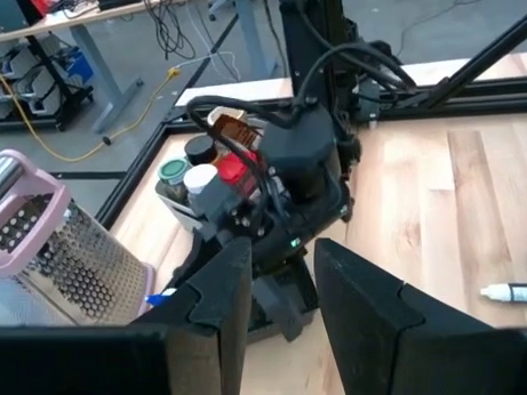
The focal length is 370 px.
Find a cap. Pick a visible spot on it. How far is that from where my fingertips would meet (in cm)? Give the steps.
Where the fingertips would meet: pixel (285, 257), depth ≈ 11.0 cm
Cap: pixel (200, 150), depth ≈ 52.0 cm
Forward = object depth - fingertip depth = 52.0 - 11.0 = 41.0 cm
Right of the fingertips ≈ -8.1 cm
Down from the fingertips ≈ -7.9 cm
Straight-line distance = √(forward² + right² + down²) = √(41.0² + (-8.1)² + (-7.9)²) = 42.5 cm
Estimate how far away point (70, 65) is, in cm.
309.2
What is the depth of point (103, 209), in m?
0.643
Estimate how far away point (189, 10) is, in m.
3.673
